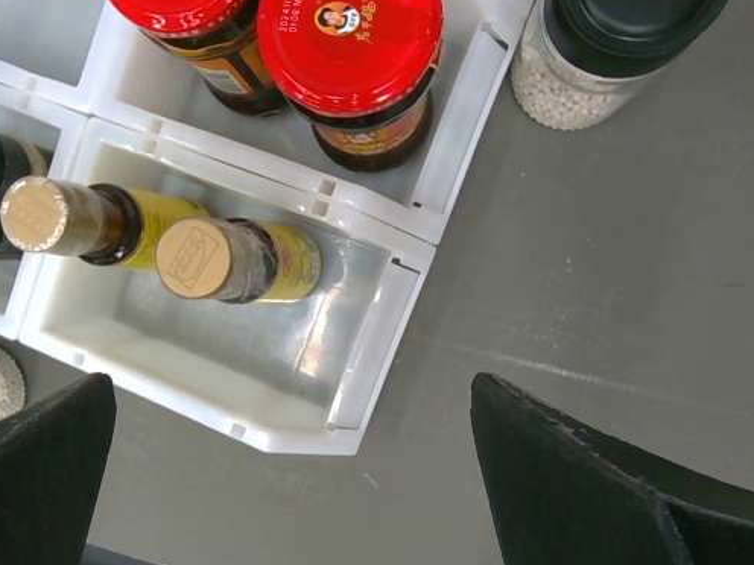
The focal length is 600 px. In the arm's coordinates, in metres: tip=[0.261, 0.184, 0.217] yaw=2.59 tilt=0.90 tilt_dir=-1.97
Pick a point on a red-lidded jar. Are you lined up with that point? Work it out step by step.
Red-lidded jar: pixel (348, 29)
Going straight down, the gripper lands at: (354, 347)
Gap right in the image ≈ 0.008 m
Gap up in the image ≈ 0.117 m
Image right, in the arm's axes = (cos(yaw), sin(yaw)) = (cos(2.59), sin(2.59)) = (-0.852, 0.524)
Image up, in the arm's axes = (-sin(yaw), cos(yaw)) = (-0.524, -0.852)
Move = gap right × image right + gap up × image up = 0.008 × (-0.852, 0.524) + 0.117 × (-0.524, -0.852) = (-0.068, -0.095) m
New position = tip + move = (0.261, 0.184) + (-0.068, -0.095) = (0.193, 0.089) m
Distance to move = √((-0.068)² + (-0.095)²) = 0.117 m
Lined up (within 0.02 m)? 0.117 ≥ 0.02, so no
